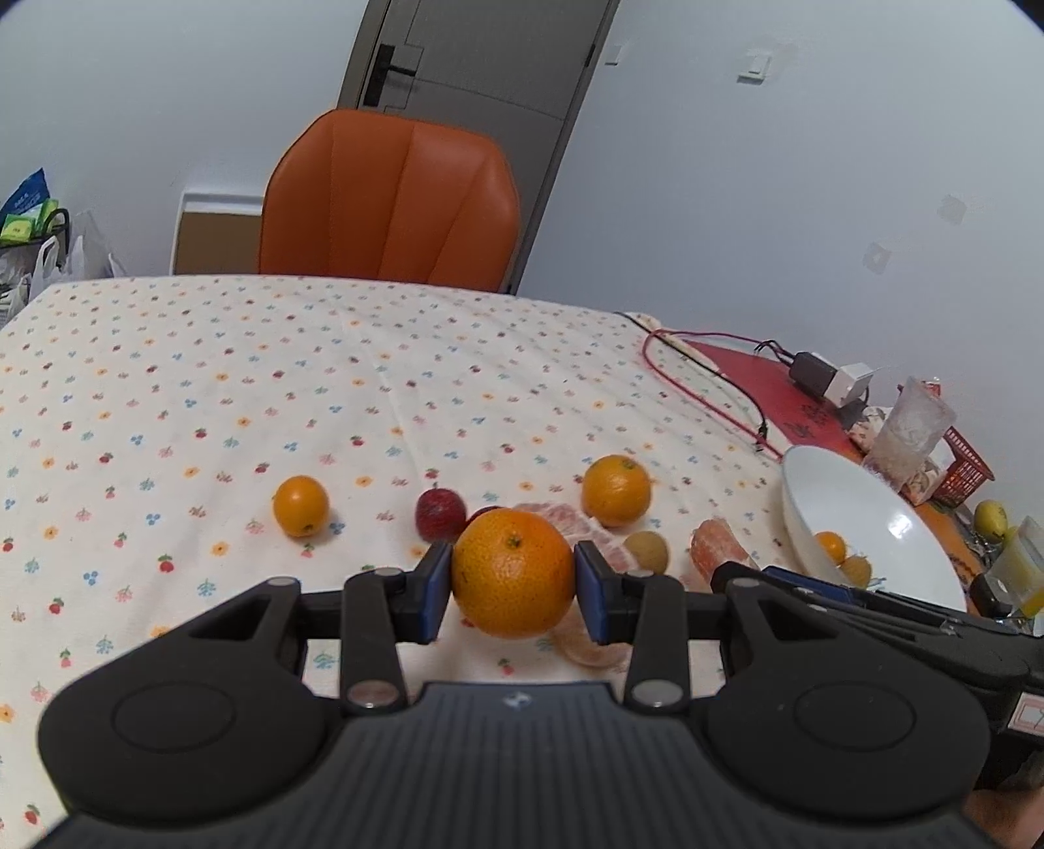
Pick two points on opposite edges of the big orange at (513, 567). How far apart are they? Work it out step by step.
Actual span ≈ 3.9 cm
Opposite edges: (513, 509), (513, 638)
Span in the image = 638 - 509 = 129 px
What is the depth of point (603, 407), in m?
0.372
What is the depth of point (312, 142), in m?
0.714
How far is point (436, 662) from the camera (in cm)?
17.0
